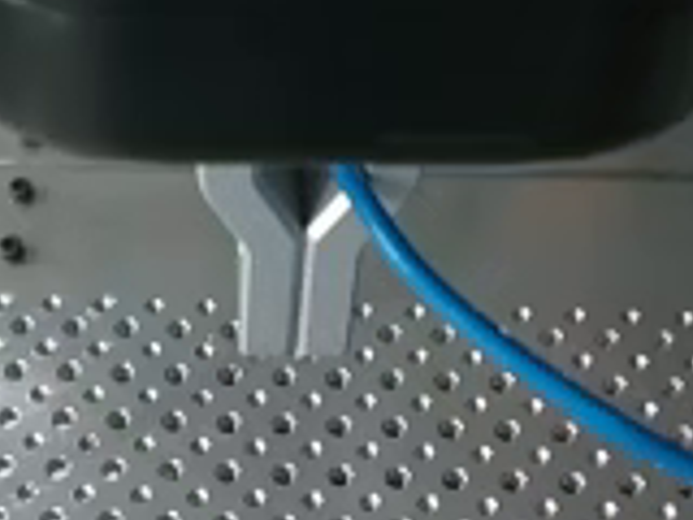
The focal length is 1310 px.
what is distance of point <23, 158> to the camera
539 mm
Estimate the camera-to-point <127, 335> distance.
498 mm
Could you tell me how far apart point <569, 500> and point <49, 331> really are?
198 mm
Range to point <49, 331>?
490 mm
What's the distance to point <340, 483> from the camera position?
470 mm
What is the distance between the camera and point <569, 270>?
523 mm
